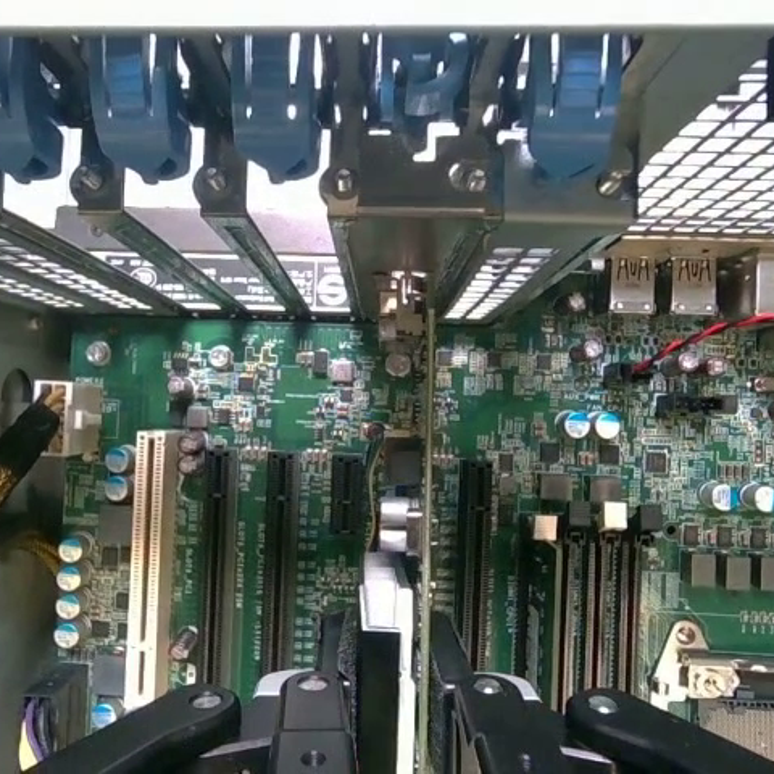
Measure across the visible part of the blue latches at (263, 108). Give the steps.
Physical size ~ 1.2 cm
Endpoints: (231, 110), (317, 105)
Size in pixels = sqrt((317 - 231)**2 + (110 - 105)**2) = 86 px
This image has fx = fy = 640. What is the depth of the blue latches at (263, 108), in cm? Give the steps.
Distance from the camera = focal length * physical size / size in pixels = 640 * 1.2 / 86 = 8.9 cm
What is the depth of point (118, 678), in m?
0.205
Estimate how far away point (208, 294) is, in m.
0.180
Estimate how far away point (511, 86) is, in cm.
9.1
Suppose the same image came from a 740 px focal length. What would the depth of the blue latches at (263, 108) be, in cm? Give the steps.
Distance from the camera = focal length * physical size / size in pixels = 740 * 1.2 / 86 = 10.3 cm
